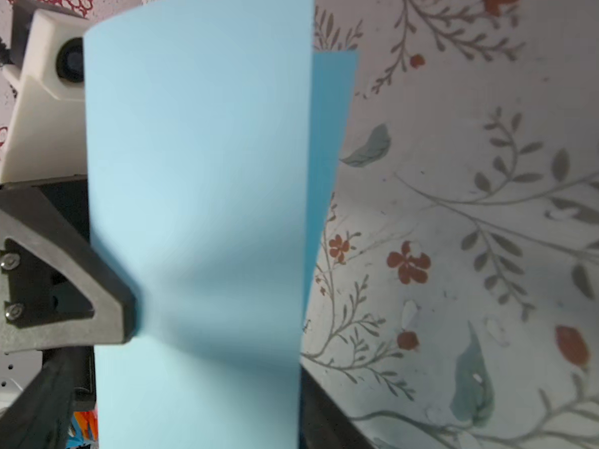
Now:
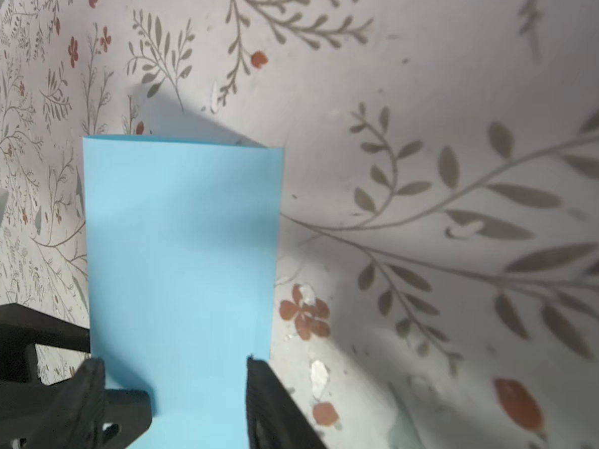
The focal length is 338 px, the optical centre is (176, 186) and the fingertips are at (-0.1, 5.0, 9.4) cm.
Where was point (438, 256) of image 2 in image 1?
[535, 231]
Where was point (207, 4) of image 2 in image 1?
[380, 10]
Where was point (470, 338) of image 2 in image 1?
[545, 294]
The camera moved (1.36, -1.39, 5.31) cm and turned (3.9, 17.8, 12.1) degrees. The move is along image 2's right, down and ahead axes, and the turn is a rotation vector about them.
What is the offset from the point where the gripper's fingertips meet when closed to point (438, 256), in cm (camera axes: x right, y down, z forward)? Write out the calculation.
In image 1: (535, 231)
Lens distortion: small
Without the rotation = (535, 231) rotated by (-3.9, -17.8, -12.1) degrees = (367, 192)
Parallax in x = 367 - 438 = -71 px
Pixels from centre = 367 - 176 = 191 px
Depth = (focal length * move right - pixels from centre * move ahead) / parallax = (338 * 1.36 - 191 * 5.31) / (-71) = (459.68 - 1014.21) / (-71) = -554.53 / (-71) = 7.8 cm
Right of the camera = (x - centre x) * depth / focal length = (438 - 176) * 7.8 / 338 = 6.0 cm
Down from the camera = (y - centre y) * depth / focal length = (256 - 186) * 7.8 / 338 = 1.6 cm
From the fingertips = (right, down, depth) - fingertips = (6.0, 1.6, 7.8) - (-0.1, 5.0, 9.4) = (6.1, -3.4, -1.6) cm
Between the fingers? no
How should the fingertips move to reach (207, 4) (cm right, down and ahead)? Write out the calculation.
In image 1: (380, 10)
Lens distortion: small
Without the rotation = (380, 10) rotated by (-3.9, -17.8, -12.1) degrees = (221, 32)
Parallax in y = 32 - 4 = 28 px
Pixels from centre = 32 - 186 = -154 px
Depth = (focal length * move down - pixels from centre * move ahead) / parallax = (338 * (-1.39) - (-154) * 5.31) / 28 = (-469.82 - (-817.74)) / 28 = 347.92 / 28 = 12.4 cm
Right of the camera ~ 1.1 cm
Down from the camera ~ -6.3 cm
From the fingertips = (right, down, depth) - fingertips = (1.1, -6.3, 12.4) - (-0.1, 5.0, 9.4) = (1.2, -11.3, 3.0) cm
Between the fingers? no
